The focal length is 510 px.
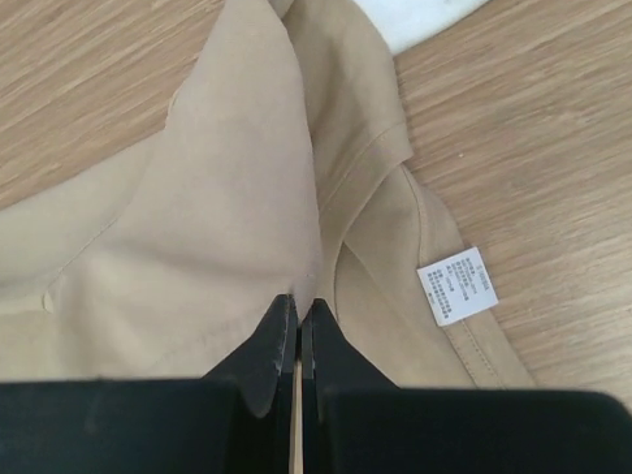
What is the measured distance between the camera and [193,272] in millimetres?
247

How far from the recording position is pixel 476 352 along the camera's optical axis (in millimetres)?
247

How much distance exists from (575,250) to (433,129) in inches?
3.49

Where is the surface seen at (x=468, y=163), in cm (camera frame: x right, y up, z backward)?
(7.5, 3.6, -25.2)

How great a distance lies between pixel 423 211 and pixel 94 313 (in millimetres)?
195

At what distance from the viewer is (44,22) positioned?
13.39 inches

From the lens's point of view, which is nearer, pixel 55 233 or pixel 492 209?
pixel 492 209

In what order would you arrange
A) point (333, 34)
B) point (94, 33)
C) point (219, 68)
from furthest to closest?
point (94, 33) → point (333, 34) → point (219, 68)

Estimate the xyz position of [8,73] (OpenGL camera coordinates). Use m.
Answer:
(-0.212, 0.113, -0.349)

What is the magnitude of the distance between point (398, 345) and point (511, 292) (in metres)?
0.061

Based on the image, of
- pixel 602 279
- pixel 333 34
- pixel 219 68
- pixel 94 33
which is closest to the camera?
pixel 219 68

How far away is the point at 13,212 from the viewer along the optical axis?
339 millimetres

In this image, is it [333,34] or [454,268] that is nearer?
[454,268]

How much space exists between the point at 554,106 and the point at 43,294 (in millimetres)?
308

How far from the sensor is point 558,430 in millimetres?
33

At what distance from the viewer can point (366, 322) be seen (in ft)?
0.867

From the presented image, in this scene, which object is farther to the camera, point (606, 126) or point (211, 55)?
point (606, 126)

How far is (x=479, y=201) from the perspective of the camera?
0.250 m

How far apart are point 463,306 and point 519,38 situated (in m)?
0.132

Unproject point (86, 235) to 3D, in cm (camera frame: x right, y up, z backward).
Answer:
(-14.6, 0.1, -32.0)

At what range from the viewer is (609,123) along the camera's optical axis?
0.767 ft

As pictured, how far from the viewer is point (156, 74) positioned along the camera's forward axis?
12.24 inches

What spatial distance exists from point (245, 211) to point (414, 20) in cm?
13.0
